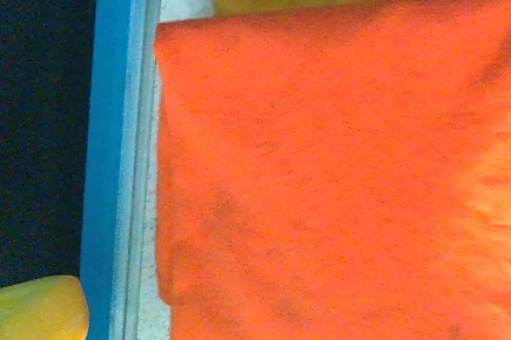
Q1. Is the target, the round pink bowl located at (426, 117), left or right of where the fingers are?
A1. no round pink bowl visible

Q2. Locate the orange shirt with one point.
A2. (369, 196)

